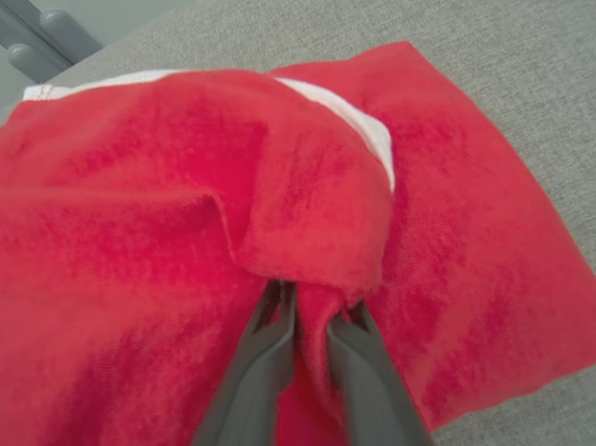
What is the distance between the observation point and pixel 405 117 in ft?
0.467

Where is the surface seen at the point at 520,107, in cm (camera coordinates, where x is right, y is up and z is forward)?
(8.8, 4.6, 15.6)

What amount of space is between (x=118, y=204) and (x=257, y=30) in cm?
12.8

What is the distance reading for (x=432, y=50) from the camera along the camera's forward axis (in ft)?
0.577

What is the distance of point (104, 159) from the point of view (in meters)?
0.142

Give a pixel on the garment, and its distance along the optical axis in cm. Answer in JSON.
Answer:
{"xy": [105, 237], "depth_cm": 12.9}

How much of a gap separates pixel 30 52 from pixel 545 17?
0.574 m

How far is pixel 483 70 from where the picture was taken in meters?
0.167

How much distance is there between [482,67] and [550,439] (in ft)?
0.464

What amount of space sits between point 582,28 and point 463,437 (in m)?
0.169

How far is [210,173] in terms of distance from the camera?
12.7 cm

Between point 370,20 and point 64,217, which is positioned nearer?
point 64,217

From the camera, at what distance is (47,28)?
49.8 centimetres

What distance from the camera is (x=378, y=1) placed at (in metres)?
0.196

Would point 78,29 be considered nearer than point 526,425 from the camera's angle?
No

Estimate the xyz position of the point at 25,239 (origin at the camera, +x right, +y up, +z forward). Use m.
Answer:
(-0.095, -0.006, 0.135)

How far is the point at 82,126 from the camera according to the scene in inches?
6.17

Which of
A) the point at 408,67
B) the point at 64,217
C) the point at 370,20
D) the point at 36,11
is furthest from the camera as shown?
the point at 36,11
